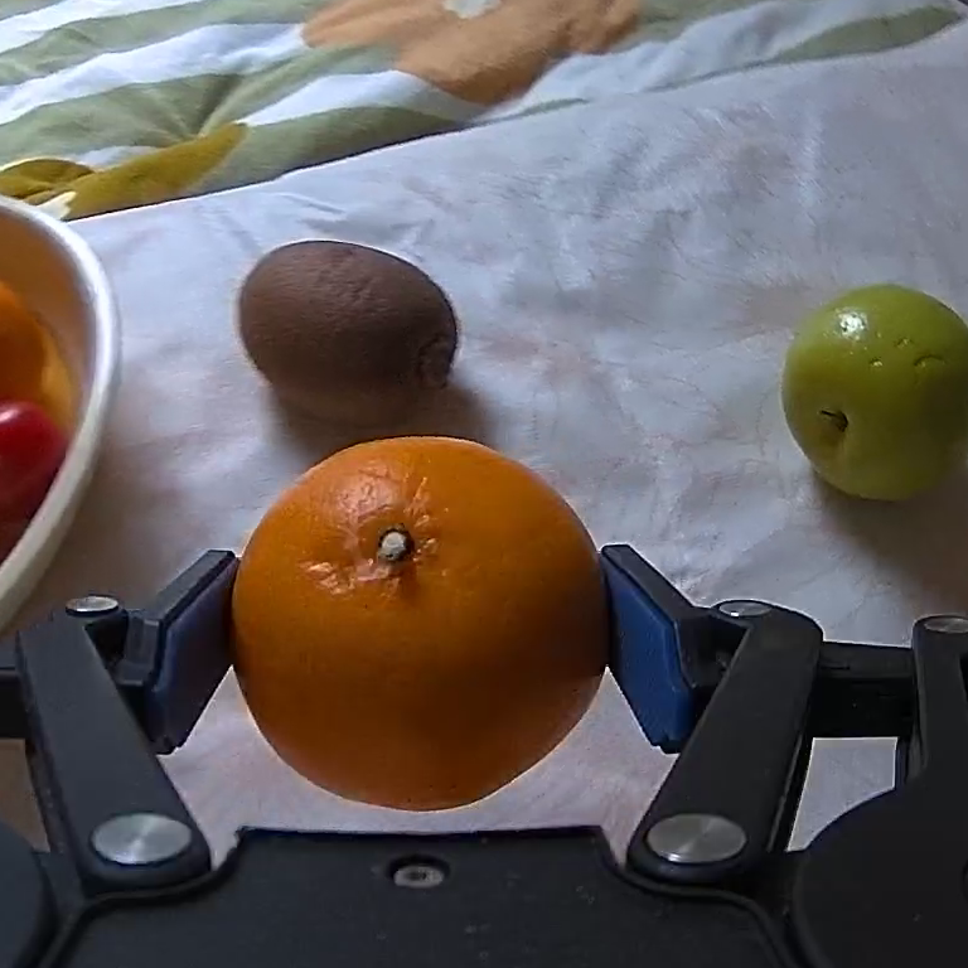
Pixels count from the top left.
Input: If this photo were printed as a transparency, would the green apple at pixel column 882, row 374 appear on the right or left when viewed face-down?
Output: left
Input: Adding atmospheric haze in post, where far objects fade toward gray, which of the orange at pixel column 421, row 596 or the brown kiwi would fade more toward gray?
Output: the brown kiwi
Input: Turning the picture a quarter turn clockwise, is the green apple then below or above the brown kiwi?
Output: below
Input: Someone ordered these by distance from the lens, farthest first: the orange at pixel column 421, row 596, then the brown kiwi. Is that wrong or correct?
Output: wrong
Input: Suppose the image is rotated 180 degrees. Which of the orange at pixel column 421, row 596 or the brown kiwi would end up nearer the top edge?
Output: the orange
